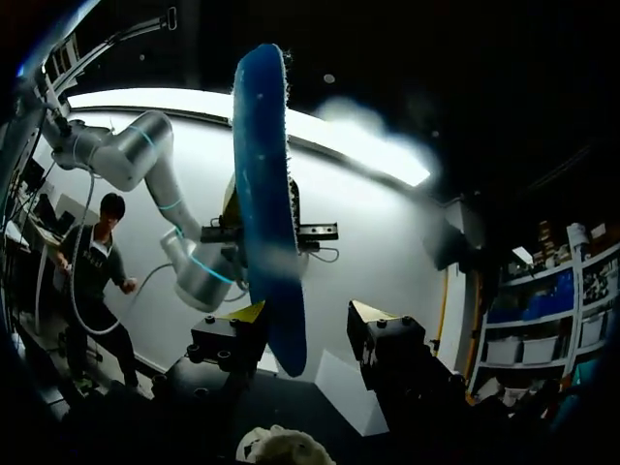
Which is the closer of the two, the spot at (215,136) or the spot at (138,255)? the spot at (138,255)
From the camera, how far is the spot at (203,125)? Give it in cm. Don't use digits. one hundred seventy-one centimetres
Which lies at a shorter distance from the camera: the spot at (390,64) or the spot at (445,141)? the spot at (390,64)
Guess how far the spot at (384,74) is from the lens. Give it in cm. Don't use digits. one hundred sixty-eight centimetres
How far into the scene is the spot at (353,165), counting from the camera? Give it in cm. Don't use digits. two hundred ten centimetres
